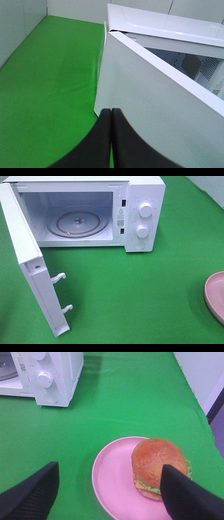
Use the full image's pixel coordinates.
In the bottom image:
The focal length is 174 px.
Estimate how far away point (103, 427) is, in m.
0.495
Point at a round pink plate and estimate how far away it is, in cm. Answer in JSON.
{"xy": [115, 485], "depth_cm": 36.9}
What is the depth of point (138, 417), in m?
0.537
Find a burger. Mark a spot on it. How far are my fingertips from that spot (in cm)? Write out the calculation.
Where the fingertips would meet: at (112, 474), depth ≈ 12.0 cm
Burger: at (157, 463), depth ≈ 30.8 cm
Ahead = object depth − fingertip depth = 30.8 − 12.0 = 18.8 cm
Right of the fingertips ≈ 8.0 cm
Down from the fingertips ≈ 2.9 cm
Total distance = √(ahead² + right² + down²) = √(18.8² + 8.0² + 2.9²) = 20.6 cm
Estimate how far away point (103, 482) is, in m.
0.370
